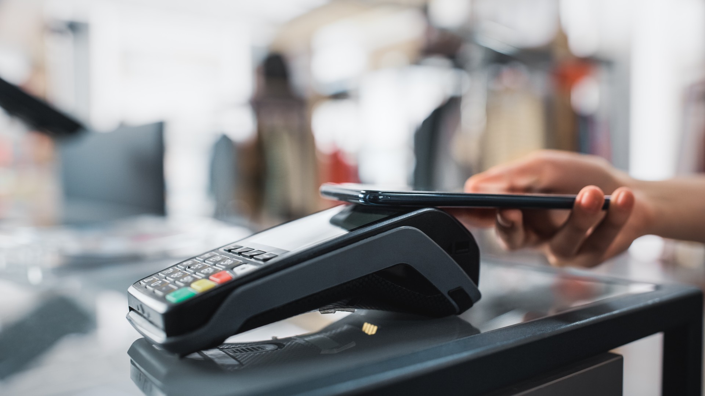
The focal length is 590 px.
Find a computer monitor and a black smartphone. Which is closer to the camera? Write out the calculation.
Computer monitor: at (112, 173), depth ~ 104.7 cm
Black smartphone: at (445, 198), depth ~ 30.9 cm
Depths: 30.9 < 104.7
Answer: black smartphone
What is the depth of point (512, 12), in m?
1.568
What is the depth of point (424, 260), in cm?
30.2
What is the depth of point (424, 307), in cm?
31.7
